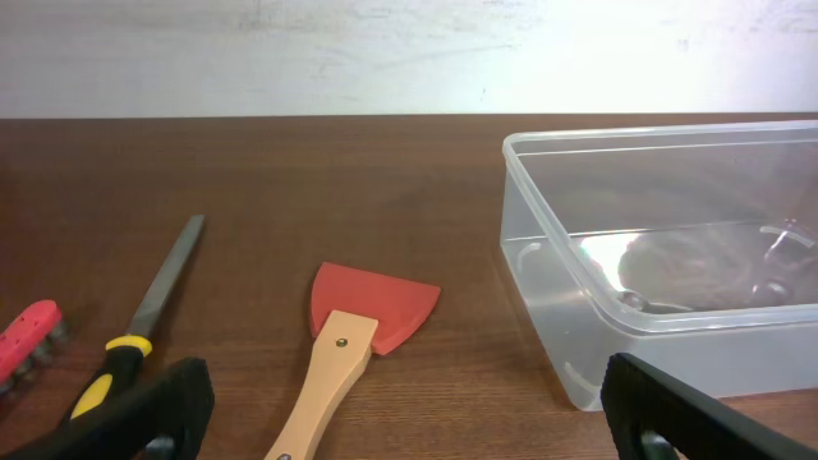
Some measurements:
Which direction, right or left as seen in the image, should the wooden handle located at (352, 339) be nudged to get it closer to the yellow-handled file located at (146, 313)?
Left.

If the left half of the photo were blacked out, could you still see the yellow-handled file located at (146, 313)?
No.

